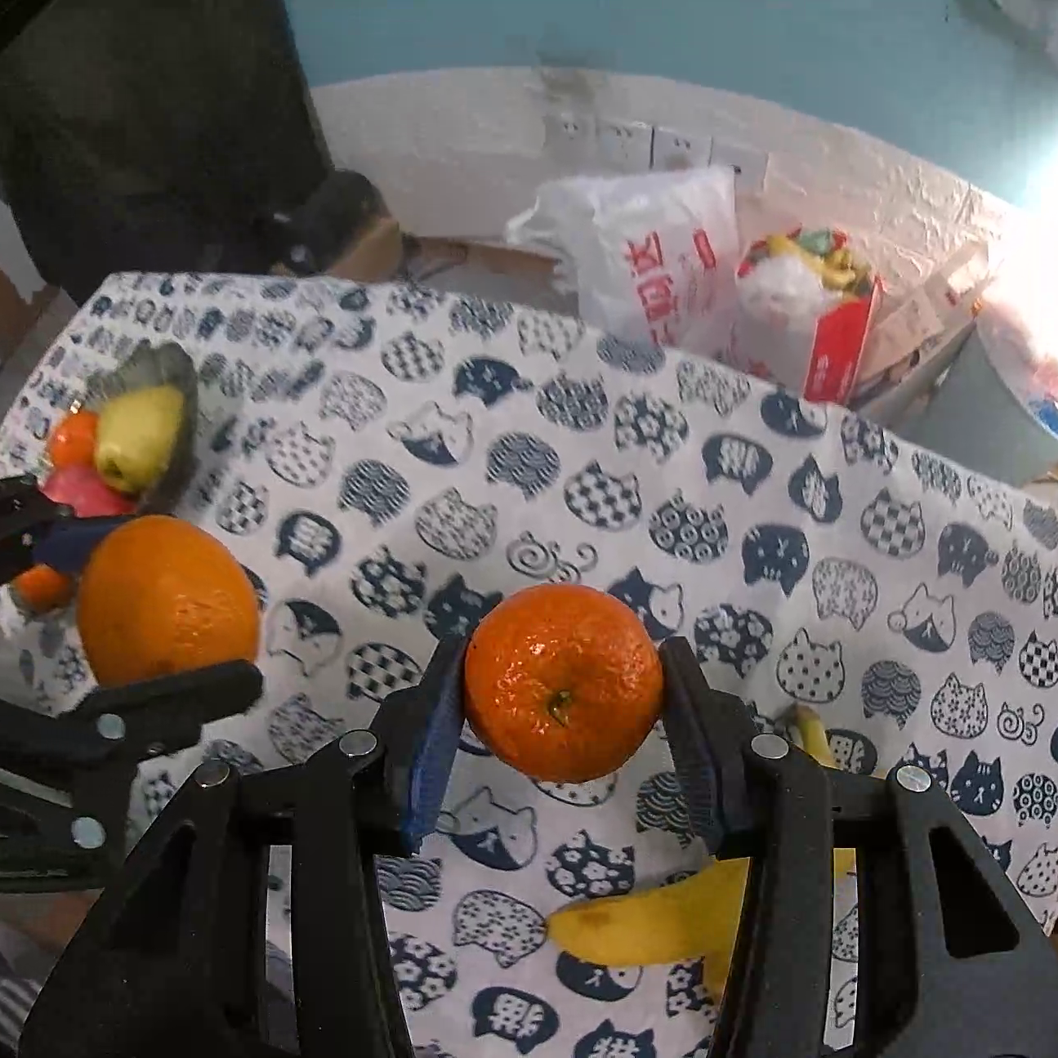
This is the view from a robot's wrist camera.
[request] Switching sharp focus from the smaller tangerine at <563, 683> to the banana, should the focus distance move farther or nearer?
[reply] Farther.
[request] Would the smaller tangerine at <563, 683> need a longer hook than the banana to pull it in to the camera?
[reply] No.
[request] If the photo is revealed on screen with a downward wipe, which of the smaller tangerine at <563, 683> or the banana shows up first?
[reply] The smaller tangerine.
